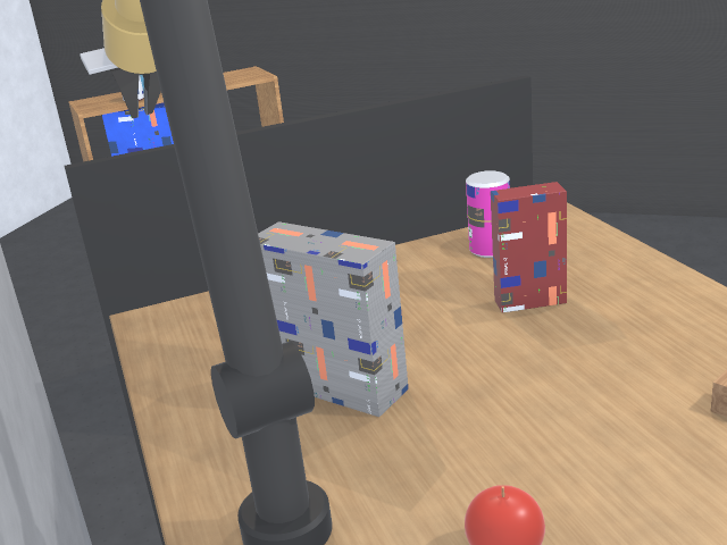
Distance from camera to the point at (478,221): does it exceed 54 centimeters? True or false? true
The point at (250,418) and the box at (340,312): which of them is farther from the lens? box at (340,312)
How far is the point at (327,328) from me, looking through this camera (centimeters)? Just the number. 96.8
